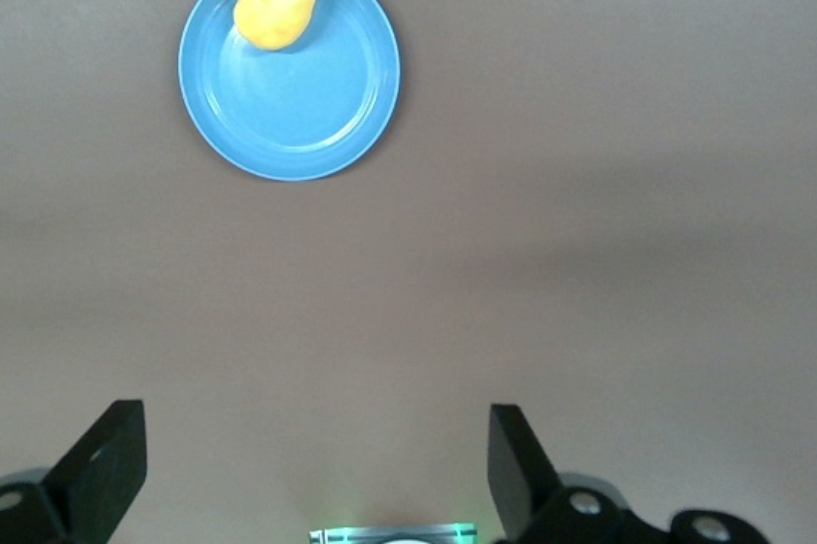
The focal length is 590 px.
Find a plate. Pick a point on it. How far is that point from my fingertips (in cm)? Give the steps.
Where the fingertips would meet: at (323, 416), depth ≈ 16.4 cm
Plate: at (292, 114), depth ≈ 55.0 cm
Forward = object depth - fingertip depth = 55.0 - 16.4 = 38.6 cm
Right of the fingertips ≈ -5.4 cm
Down from the fingertips ≈ -14.4 cm
Straight-line distance = √(forward² + right² + down²) = √(38.6² + (-5.4)² + (-14.4)²) = 41.6 cm
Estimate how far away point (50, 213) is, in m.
0.583
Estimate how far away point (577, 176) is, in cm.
56.9
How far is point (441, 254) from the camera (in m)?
0.590
